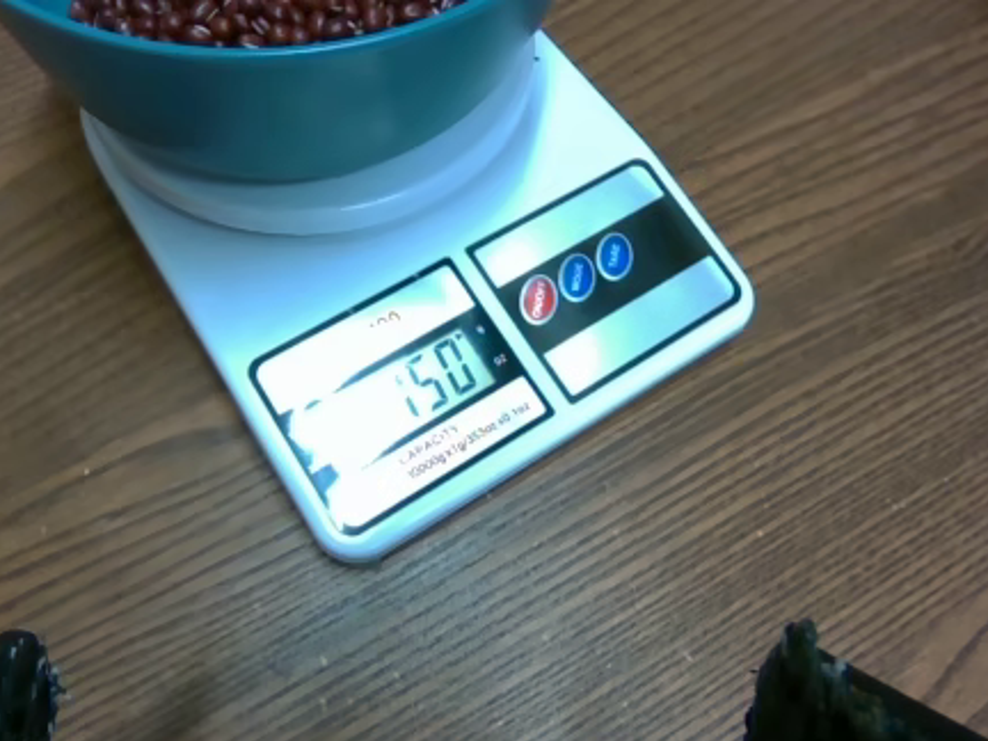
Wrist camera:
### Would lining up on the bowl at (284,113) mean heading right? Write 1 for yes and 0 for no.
0

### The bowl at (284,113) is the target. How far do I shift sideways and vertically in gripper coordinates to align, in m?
Left: 0.028 meters; up: 0.060 meters.

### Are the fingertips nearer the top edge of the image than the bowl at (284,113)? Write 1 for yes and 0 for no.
0.

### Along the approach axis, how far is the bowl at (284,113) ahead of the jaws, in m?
0.100 meters.

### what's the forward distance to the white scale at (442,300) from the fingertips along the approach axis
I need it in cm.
13.6 centimeters.

